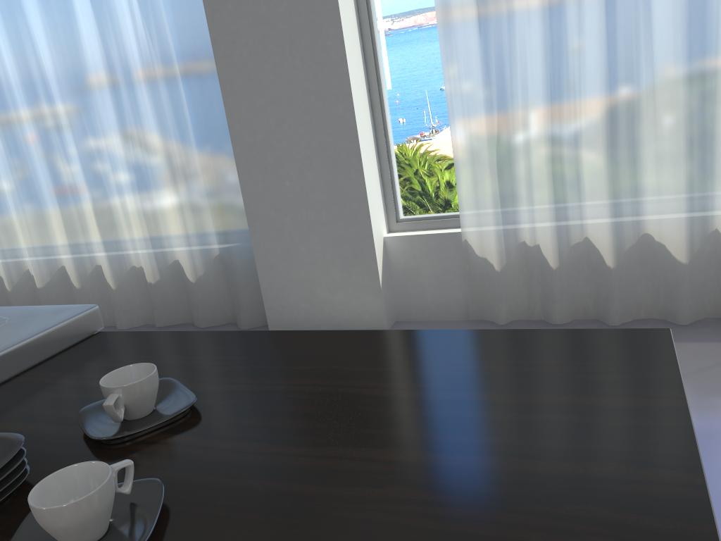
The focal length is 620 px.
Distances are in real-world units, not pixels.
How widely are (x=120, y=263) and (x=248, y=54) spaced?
1.68m

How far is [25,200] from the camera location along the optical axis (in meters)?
4.20

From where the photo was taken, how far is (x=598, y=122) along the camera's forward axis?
2.80m

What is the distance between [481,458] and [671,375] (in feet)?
0.95

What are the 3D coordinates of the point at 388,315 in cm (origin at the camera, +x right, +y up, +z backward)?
(15, -25, -347)

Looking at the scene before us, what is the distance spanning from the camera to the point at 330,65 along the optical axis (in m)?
3.11

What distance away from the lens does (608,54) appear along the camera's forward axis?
8.86 ft

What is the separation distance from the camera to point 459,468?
659 mm

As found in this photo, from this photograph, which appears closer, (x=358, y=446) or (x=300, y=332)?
(x=358, y=446)

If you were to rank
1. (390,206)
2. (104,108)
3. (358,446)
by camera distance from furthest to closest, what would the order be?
(104,108) → (390,206) → (358,446)

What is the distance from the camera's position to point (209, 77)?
344cm

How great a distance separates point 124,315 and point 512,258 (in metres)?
2.57

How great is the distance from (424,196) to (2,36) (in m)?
2.78

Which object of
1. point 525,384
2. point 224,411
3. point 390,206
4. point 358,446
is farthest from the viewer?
point 390,206

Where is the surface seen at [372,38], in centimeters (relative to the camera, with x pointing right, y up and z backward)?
(6, 121, -326)

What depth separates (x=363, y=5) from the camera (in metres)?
3.21

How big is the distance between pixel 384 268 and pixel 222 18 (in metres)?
1.56

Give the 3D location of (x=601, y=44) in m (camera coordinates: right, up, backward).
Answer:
(1.04, 0.98, -2.69)

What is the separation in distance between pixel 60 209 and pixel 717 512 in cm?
392

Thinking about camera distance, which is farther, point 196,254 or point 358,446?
point 196,254

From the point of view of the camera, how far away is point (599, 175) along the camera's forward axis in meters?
2.87

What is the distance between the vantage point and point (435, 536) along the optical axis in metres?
0.56

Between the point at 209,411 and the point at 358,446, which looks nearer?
the point at 358,446
